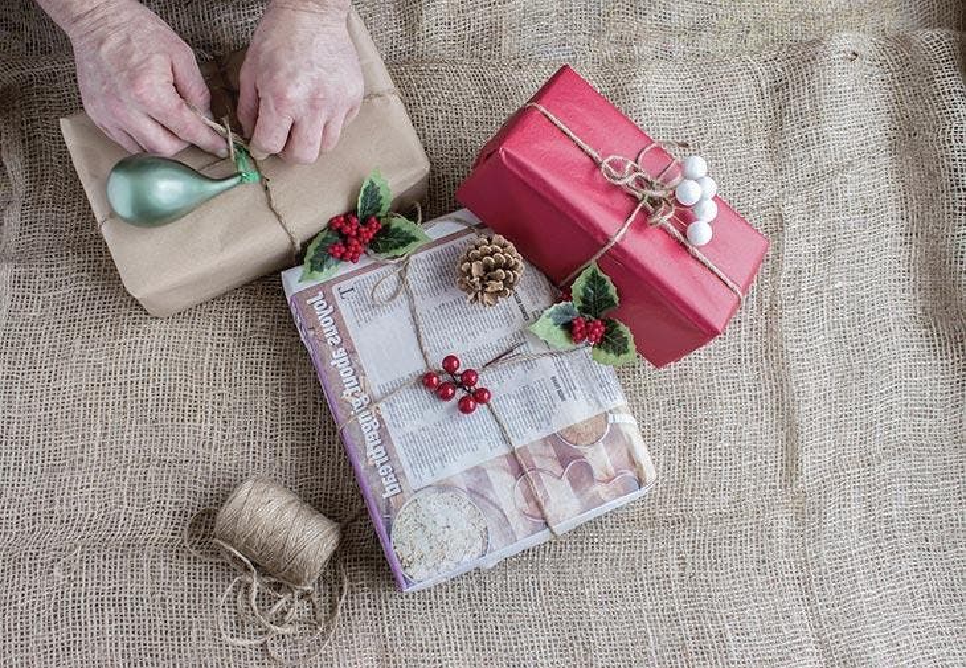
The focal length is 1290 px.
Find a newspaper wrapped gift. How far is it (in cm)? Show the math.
Location: (449, 450)
Edge pixels: (298, 270), (573, 524)
Apparent size = √((573 - 298)² + (524 - 270)²) = 374 px
True size ≈ 29.6 cm
Depth = focal length · true size / apparent size = 1290 · 29.6 / 374 = 102.1 cm
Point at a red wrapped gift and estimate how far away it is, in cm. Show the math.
Location: (613, 217)
Edge pixels: (504, 125), (732, 315)
Apparent size = √((732 - 504)² + (315 - 125)²) = 297 px
True size ≈ 22.6 cm
Depth = focal length · true size / apparent size = 1290 · 22.6 / 297 = 98.2 cm
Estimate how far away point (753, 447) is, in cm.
109.2
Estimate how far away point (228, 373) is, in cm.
105.6
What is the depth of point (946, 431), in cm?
111.6
